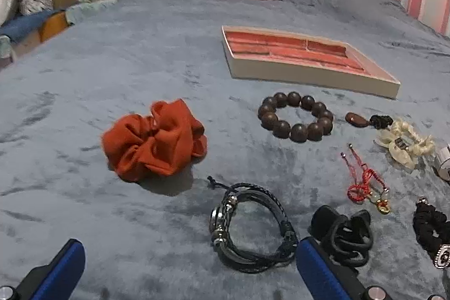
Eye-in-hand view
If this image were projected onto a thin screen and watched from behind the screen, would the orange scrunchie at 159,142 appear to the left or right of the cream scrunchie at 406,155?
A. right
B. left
A. right
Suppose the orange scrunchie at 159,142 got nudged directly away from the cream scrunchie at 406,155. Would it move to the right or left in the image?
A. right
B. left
B. left
